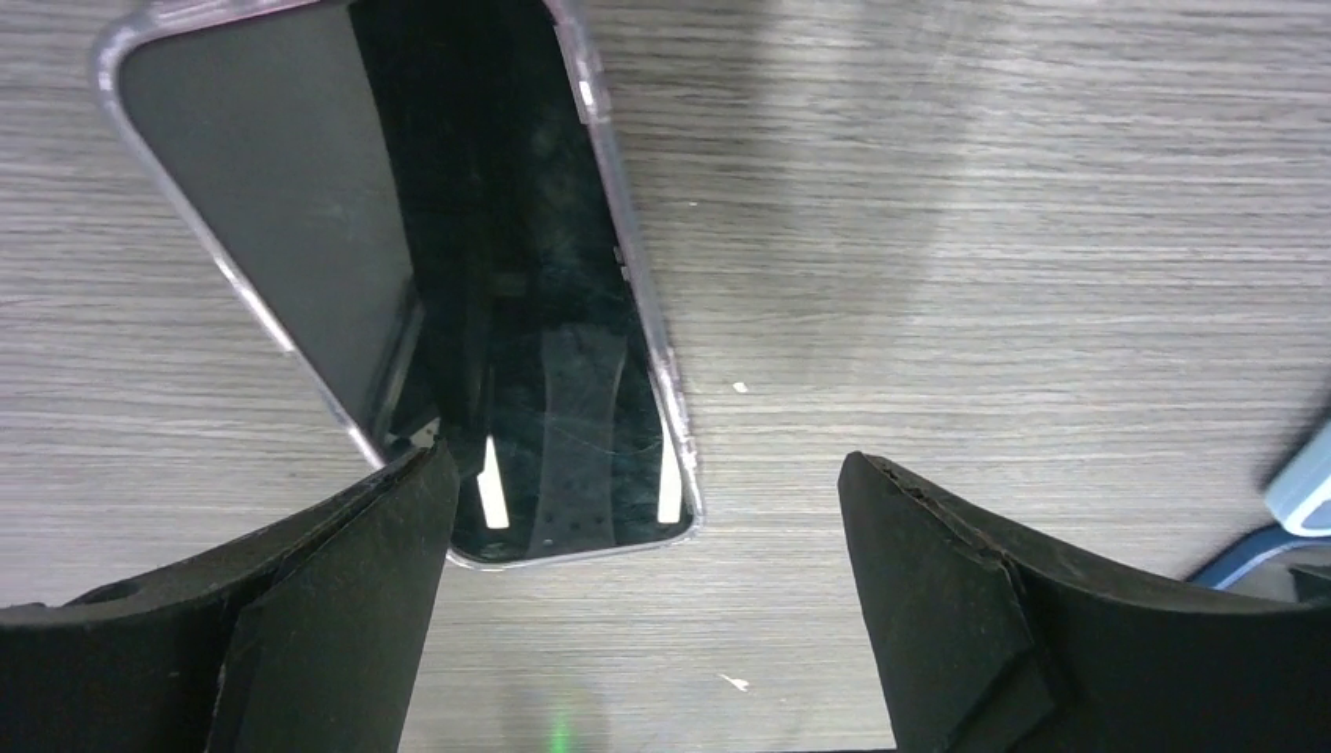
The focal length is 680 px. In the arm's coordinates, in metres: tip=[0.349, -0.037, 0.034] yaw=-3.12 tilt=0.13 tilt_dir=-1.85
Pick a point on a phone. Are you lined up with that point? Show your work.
Phone: pixel (372, 137)
Where the gripper would land: (648, 404)
Error right in the picture: about -0.044 m
Error up in the picture: about 0.069 m
Picture right, in the arm's axes = (cos(yaw), sin(yaw)) = (cos(-3.12), sin(-3.12)) = (-1.000, -0.022)
Picture up, in the arm's axes = (-sin(yaw), cos(yaw)) = (0.022, -1.000)
Move = error right * picture right + error up * picture up = -0.044 * (-1.000, -0.022) + 0.069 * (0.022, -1.000) = (0.046, -0.068) m
Target = tip + move = (0.349, -0.037) + (0.046, -0.068) = (0.395, -0.105) m
Length of the move = sqrt(0.046^2 + (-0.068)^2) = 0.082 m
Lined up (within 0.02 m)? 0.082 >= 0.02, so no
